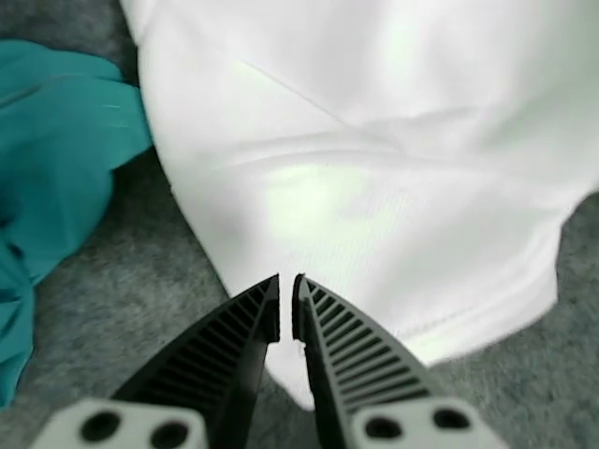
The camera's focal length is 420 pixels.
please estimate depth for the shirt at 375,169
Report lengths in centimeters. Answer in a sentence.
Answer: Looking through the camera, the shirt at 375,169 is about 16.1 centimeters away.
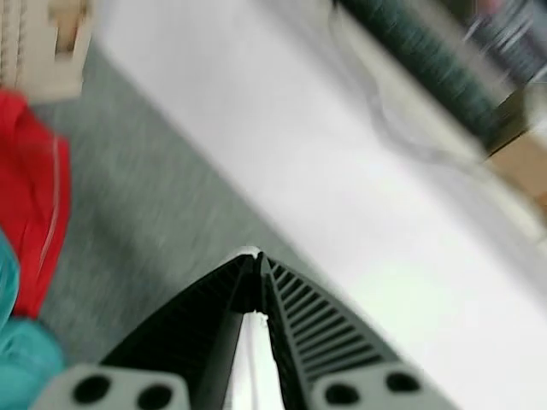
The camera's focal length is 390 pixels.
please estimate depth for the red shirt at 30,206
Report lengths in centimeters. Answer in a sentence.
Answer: Looking through the camera, the red shirt at 30,206 is about 40.9 centimeters away.
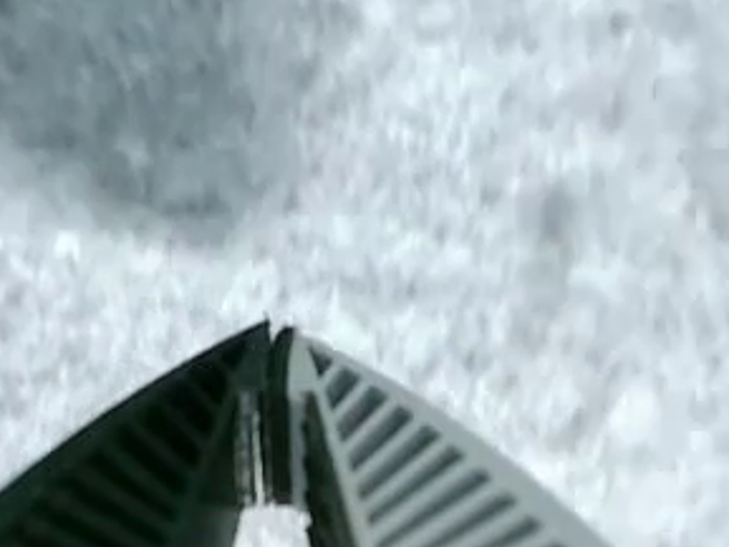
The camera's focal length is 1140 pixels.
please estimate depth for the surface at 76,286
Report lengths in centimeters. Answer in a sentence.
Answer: Looking through the camera, the surface at 76,286 is about 13.9 centimeters away.
